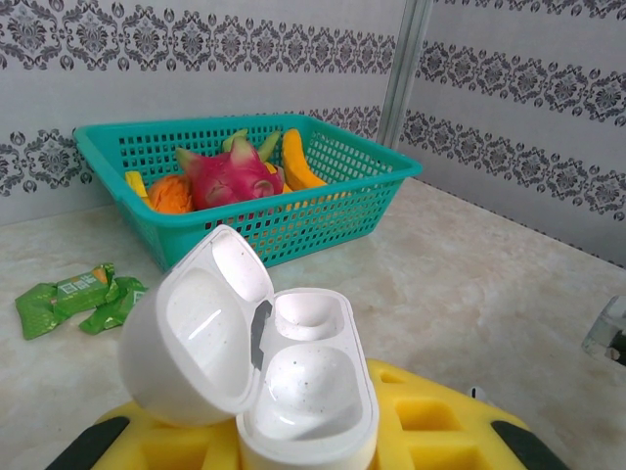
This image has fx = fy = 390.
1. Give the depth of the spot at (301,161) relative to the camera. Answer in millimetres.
about 530 mm
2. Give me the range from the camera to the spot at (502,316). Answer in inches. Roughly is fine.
about 16 in
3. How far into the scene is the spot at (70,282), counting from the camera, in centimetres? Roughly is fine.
about 34 cm
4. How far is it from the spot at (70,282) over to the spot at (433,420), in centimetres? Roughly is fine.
about 36 cm
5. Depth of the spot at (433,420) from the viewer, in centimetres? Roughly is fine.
about 7 cm
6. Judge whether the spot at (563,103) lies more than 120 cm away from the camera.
nope
